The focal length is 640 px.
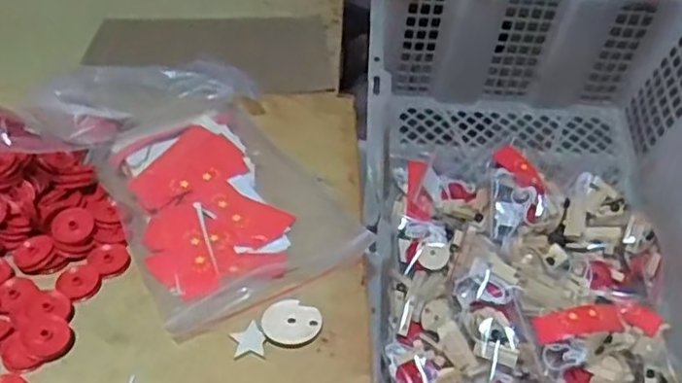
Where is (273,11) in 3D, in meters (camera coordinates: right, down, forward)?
(-0.089, -0.237, 0.844)

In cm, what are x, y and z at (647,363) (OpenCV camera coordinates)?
(29.7, 16.6, 62.2)

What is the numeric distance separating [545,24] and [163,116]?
0.40 meters

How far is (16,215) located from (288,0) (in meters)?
0.47

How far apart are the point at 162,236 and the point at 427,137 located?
381 mm

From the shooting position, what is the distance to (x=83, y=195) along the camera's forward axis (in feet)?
1.66

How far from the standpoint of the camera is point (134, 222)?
1.628 ft

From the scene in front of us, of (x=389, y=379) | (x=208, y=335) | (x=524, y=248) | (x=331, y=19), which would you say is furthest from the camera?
(x=331, y=19)

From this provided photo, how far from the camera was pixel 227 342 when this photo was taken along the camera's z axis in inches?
16.26

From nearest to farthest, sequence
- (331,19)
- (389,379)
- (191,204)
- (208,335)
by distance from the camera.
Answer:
(208,335) → (191,204) → (389,379) → (331,19)

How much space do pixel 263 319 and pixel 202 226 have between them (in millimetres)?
103

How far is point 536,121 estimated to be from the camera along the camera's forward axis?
777mm

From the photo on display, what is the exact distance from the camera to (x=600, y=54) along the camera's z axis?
27.84 inches

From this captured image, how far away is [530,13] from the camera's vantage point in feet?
2.15

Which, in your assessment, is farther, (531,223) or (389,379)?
(531,223)

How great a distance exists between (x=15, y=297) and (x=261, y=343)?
0.17m

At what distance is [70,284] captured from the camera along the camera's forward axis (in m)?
0.44

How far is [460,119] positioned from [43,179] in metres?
0.47

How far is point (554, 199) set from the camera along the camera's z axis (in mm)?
684

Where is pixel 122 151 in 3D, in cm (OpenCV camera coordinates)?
(-18.2, -3.4, 53.4)

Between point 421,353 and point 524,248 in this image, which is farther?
point 524,248

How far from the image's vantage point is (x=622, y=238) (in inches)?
26.75
